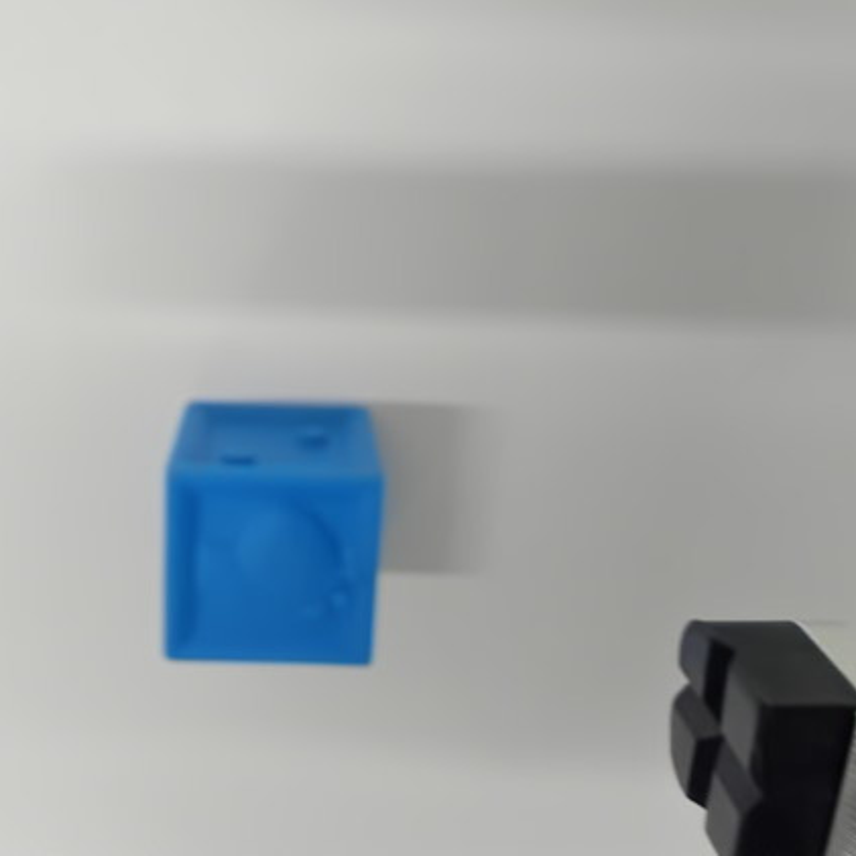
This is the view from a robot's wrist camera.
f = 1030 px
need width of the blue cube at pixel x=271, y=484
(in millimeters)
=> 52 mm
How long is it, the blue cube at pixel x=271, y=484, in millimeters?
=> 73 mm
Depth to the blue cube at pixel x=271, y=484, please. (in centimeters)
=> 24.8 cm
